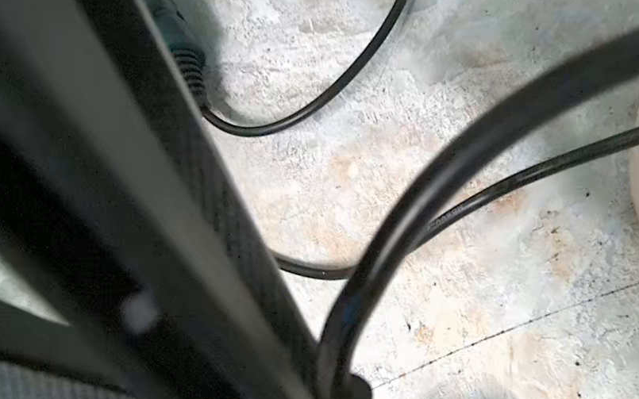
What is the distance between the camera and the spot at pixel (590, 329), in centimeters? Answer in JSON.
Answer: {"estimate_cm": 18.7}
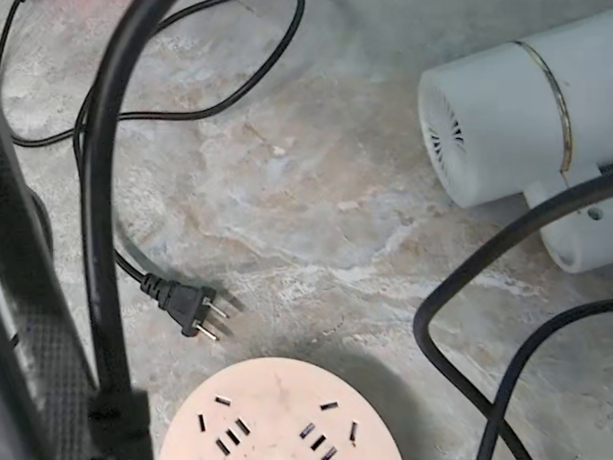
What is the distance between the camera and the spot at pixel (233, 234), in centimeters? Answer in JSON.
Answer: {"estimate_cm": 35.8}
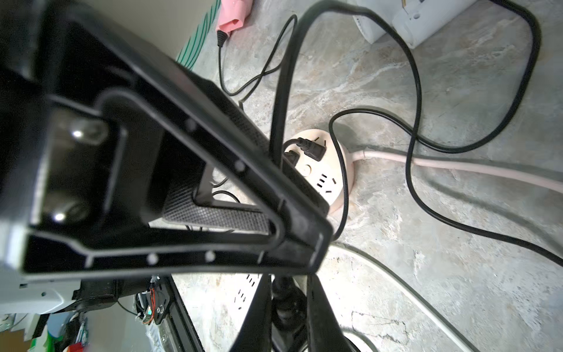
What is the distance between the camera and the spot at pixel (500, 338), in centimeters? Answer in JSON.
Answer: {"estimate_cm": 16.2}
